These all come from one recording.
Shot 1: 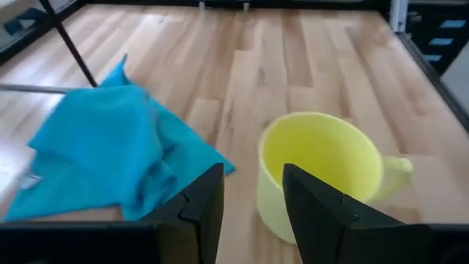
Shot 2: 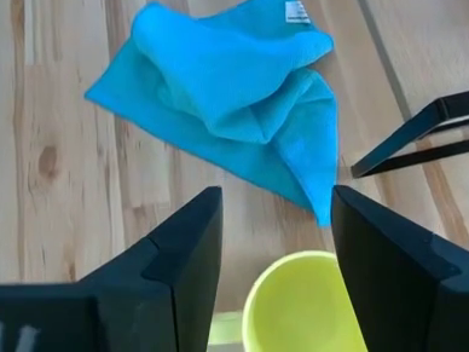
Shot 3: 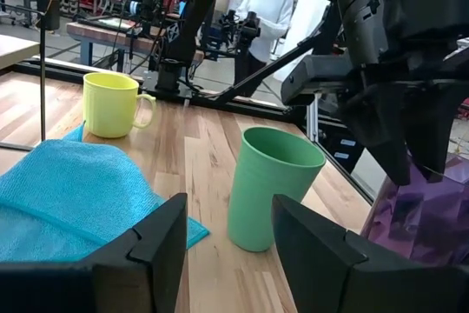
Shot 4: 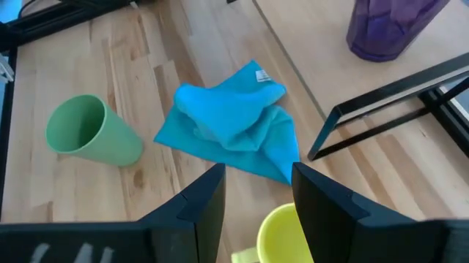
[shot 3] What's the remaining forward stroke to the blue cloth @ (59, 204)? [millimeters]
151 mm

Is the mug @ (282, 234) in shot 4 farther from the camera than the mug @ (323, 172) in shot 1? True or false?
true

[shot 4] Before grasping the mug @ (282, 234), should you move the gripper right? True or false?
true

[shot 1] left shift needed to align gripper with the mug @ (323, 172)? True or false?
false

